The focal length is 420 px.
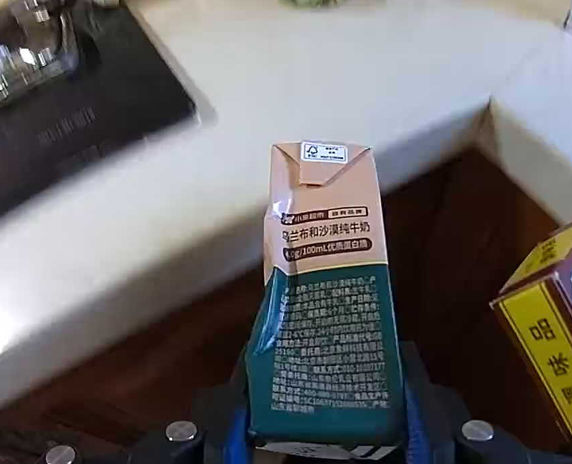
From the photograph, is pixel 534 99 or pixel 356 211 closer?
pixel 356 211

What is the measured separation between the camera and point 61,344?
0.616 feet

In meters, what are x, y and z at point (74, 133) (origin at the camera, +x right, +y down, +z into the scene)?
(-0.142, -0.066, 0.244)

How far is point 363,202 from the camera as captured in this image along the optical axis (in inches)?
5.02

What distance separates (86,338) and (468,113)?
268 millimetres

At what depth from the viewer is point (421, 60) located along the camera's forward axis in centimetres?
27.2

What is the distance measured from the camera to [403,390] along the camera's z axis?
0.312 ft

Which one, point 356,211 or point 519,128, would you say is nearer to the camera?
point 356,211

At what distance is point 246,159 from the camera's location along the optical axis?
222 mm

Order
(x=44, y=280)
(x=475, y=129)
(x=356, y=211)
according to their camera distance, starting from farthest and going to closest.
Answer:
(x=475, y=129)
(x=44, y=280)
(x=356, y=211)

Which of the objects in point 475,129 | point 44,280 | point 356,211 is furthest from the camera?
point 475,129

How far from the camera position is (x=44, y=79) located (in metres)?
0.288

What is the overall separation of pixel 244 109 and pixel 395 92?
3.81 inches

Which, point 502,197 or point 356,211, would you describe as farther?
point 502,197

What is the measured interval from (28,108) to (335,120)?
0.236 m

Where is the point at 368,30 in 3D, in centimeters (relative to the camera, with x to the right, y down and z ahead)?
(6.2, -16.4, 30.0)

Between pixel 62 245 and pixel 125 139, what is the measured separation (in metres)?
0.076

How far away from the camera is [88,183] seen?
220 millimetres

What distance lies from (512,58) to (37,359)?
0.386 metres

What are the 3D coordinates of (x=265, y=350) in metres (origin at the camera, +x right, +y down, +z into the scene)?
(-0.006, 0.031, 0.105)

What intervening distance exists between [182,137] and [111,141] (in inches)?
1.82

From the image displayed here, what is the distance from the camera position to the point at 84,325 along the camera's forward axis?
189 mm

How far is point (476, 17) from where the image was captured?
0.316m
